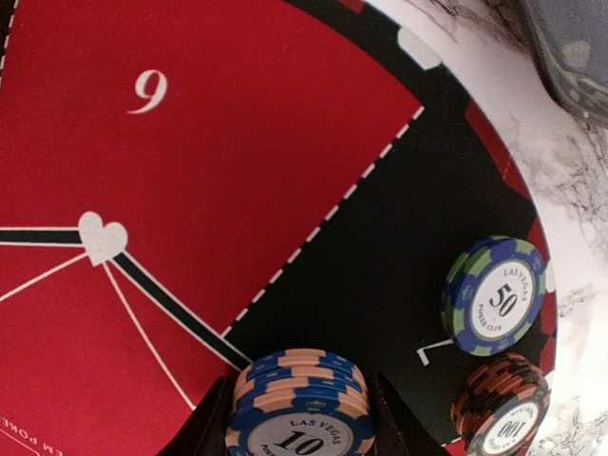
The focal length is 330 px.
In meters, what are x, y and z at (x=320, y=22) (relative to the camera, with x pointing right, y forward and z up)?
(0.007, 0.078, 0.056)

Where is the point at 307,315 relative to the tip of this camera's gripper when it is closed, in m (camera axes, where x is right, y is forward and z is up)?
(0.002, -0.001, 0.026)

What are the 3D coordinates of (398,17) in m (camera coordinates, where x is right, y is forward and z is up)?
(0.031, 0.081, 0.062)

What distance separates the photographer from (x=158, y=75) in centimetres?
7.7

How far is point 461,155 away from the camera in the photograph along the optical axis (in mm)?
88

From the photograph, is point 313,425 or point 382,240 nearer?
point 313,425

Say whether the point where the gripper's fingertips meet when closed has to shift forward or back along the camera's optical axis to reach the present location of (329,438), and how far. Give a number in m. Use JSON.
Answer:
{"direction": "back", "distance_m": 0.021}

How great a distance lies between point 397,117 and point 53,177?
0.10m

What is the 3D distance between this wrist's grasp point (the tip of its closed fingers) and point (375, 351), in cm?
2.7

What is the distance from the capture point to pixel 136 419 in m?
0.09

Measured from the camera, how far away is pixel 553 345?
10.7cm

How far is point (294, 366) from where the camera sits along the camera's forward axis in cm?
7.7

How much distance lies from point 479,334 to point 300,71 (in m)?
0.09

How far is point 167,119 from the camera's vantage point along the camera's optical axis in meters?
0.08

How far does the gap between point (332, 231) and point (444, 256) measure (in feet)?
0.12

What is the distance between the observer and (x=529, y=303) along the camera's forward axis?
0.292ft

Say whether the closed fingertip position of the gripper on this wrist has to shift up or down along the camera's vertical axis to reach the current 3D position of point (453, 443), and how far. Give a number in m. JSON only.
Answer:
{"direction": "down", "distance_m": 0.044}

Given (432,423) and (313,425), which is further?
(432,423)

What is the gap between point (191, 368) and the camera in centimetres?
9.2

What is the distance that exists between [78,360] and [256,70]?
10.8 centimetres

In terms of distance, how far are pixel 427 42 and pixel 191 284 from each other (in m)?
0.10

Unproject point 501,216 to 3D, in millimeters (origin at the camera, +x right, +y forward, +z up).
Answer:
(67, 93, 3)

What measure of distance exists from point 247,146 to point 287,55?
0.03 m

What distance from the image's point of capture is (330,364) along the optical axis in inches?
3.10
